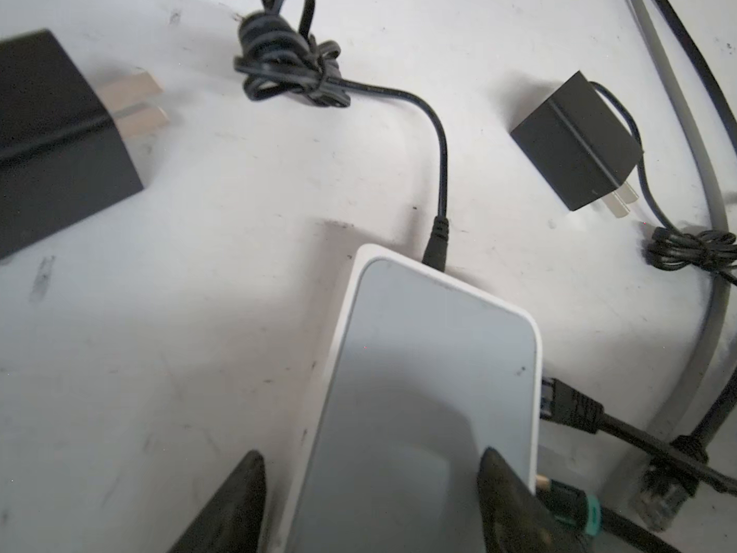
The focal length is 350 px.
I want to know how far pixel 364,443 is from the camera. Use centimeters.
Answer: 9.0cm
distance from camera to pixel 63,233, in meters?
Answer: 0.097m
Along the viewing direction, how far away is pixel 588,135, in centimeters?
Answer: 15.1cm
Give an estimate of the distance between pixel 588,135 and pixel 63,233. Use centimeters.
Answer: 19.3cm
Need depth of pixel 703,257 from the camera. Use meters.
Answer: 0.185m
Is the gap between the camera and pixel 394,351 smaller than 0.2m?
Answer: Yes
